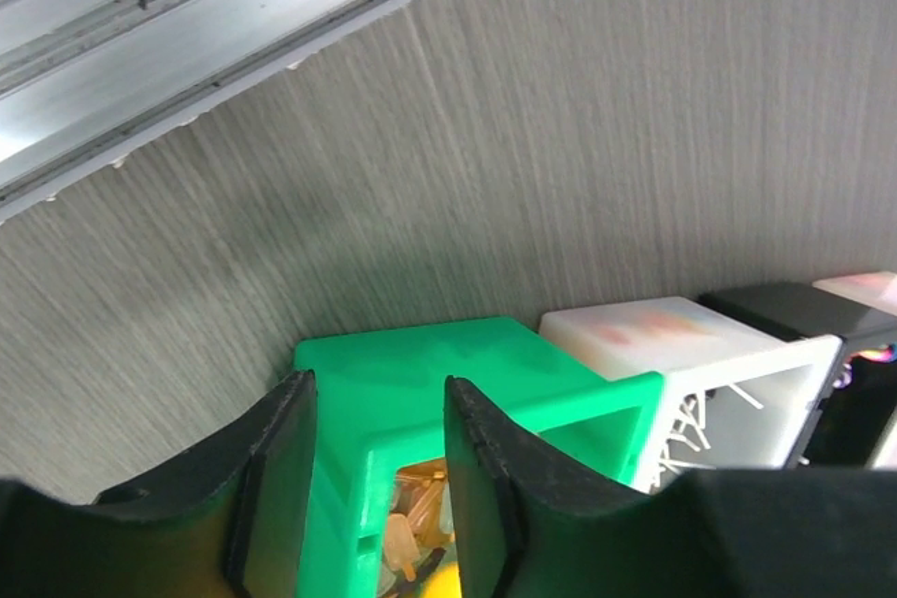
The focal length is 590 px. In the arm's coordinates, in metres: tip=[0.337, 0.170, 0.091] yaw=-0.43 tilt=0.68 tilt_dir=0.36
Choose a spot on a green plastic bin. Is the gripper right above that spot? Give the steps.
Green plastic bin: pixel (381, 370)
Going straight down, the gripper lands at: (276, 290)
Gap right in the picture ≈ 0.023 m
Gap up in the picture ≈ -0.021 m
Picture right, in the arm's axes = (cos(yaw), sin(yaw)) = (cos(-0.43), sin(-0.43)) = (0.909, -0.417)
Picture up, in the arm's axes = (-sin(yaw), cos(yaw)) = (0.417, 0.909)
Move = gap right · picture right + gap up · picture up = 0.023 · (0.909, -0.417) + (-0.021) · (0.417, 0.909) = (0.012, -0.029) m
Target = tip + move = (0.337, 0.170) + (0.012, -0.029) = (0.349, 0.141) m
Length of the move = √(0.012² + (-0.029)²) = 0.031 m
Lined up (within 0.02 m)? 0.031 ≥ 0.02, so no
